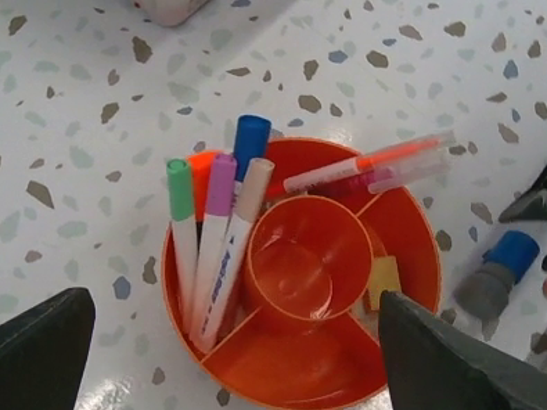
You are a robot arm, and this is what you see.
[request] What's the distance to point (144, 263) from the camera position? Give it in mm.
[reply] 373 millimeters
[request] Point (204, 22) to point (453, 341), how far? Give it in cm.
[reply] 38.7 centimeters
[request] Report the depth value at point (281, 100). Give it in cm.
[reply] 42.2 centimeters
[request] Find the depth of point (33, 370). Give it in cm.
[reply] 10.8 centimeters
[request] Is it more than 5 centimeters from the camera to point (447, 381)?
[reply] Yes
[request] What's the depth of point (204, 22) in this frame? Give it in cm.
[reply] 43.7 centimeters
